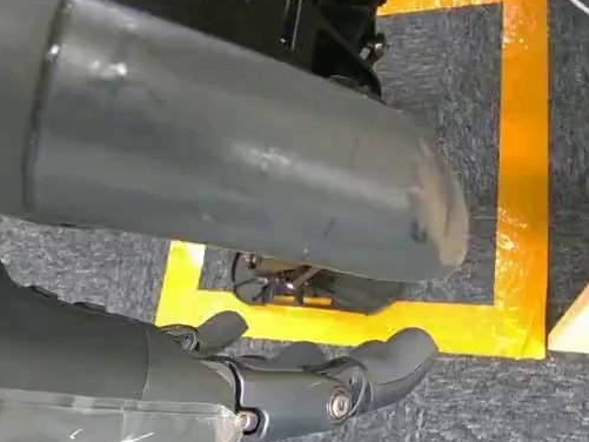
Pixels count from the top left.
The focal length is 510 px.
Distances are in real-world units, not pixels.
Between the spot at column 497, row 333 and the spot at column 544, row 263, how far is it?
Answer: 111 mm
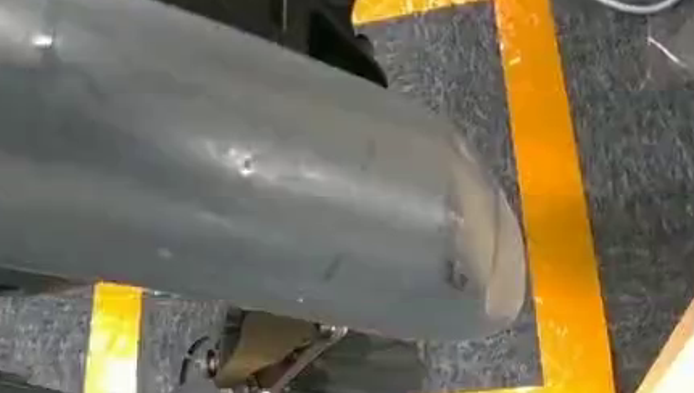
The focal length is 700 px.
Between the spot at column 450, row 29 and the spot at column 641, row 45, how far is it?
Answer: 227 mm
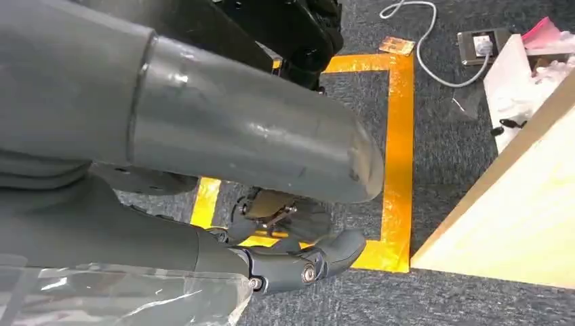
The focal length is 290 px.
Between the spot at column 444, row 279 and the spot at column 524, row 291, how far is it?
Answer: 141 mm
